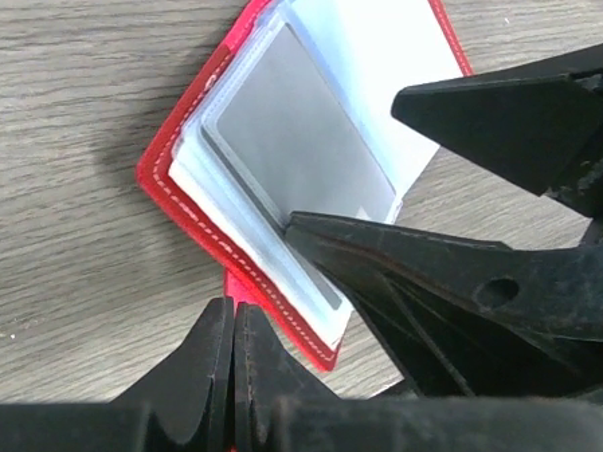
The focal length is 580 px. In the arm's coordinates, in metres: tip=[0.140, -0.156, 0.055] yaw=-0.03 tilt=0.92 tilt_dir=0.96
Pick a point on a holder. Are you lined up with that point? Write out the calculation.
Holder: at (203, 185)
Going straight down, the gripper lands at: (144, 279)
Error right in the image: about 0.009 m
Error up in the image: about 0.030 m
Image right, in the arm's axes = (cos(yaw), sin(yaw)) = (cos(-0.03), sin(-0.03)) = (1.000, -0.030)
Image up, in the arm's axes = (-sin(yaw), cos(yaw)) = (0.030, 1.000)
Move = error right * image right + error up * image up = 0.009 * (1.000, -0.030) + 0.030 * (0.030, 1.000) = (0.010, 0.030) m
Goal = tip + move = (0.140, -0.156) + (0.010, 0.030) = (0.150, -0.126) m
Length of the move = sqrt(0.010^2 + 0.030^2) = 0.032 m
Lined up (within 0.02 m)? 0.032 >= 0.02, so no
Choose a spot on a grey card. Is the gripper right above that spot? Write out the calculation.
Grey card: at (292, 118)
Going straight down, the gripper lands at: (144, 279)
Error right in the image: about 0.050 m
Error up in the image: about 0.052 m
Image right, in the arm's axes = (cos(yaw), sin(yaw)) = (cos(-0.03), sin(-0.03)) = (1.000, -0.030)
Image up, in the arm's axes = (-sin(yaw), cos(yaw)) = (0.030, 1.000)
Move = error right * image right + error up * image up = 0.050 * (1.000, -0.030) + 0.052 * (0.030, 1.000) = (0.052, 0.050) m
Goal = tip + move = (0.140, -0.156) + (0.052, 0.050) = (0.192, -0.106) m
Length of the move = sqrt(0.052^2 + 0.050^2) = 0.072 m
Lined up (within 0.02 m)? 0.072 >= 0.02, so no
